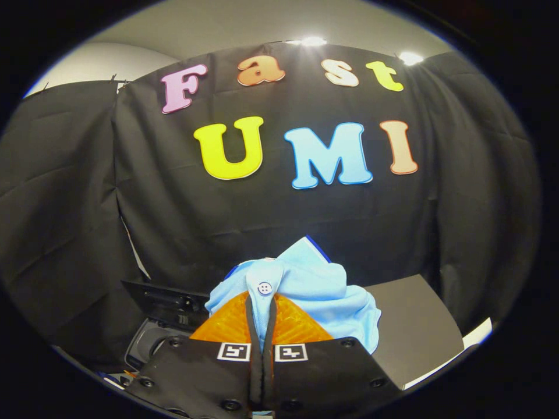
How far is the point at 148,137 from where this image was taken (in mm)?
708

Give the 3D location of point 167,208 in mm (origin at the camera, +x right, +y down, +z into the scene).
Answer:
(-529, -13, 799)

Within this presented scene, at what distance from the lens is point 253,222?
85.8cm

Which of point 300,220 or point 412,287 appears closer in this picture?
point 412,287

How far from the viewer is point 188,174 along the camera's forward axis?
79.6 cm

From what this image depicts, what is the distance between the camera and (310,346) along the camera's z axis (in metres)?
0.062

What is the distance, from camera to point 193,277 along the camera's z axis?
0.882 metres

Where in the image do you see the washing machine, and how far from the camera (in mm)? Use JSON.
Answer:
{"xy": [162, 326], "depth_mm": 421}

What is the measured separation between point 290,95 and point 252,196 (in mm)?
568

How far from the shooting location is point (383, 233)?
2.765ft

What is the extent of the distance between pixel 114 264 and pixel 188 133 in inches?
32.36

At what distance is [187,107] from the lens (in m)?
0.715

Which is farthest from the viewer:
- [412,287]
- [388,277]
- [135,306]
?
[388,277]

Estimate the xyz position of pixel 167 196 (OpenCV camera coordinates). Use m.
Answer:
(-0.524, -0.077, 0.791)

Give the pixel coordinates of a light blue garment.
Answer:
(317,291)

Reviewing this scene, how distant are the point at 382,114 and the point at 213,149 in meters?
0.813

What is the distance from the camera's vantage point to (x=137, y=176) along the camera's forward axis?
2.359ft

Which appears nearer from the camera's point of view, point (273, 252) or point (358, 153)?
point (358, 153)

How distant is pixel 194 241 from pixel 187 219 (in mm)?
133
